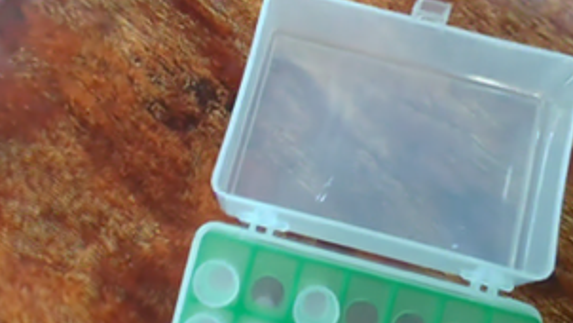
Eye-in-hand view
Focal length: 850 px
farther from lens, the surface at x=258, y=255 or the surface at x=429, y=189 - The surface at x=429, y=189
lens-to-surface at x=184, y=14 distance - 17 inches
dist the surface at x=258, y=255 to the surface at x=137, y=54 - 7 inches
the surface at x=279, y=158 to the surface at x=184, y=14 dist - 4 inches
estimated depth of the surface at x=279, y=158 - 16 inches
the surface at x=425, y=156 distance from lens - 15 inches
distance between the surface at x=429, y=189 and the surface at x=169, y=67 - 6 inches
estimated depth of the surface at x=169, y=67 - 17 inches
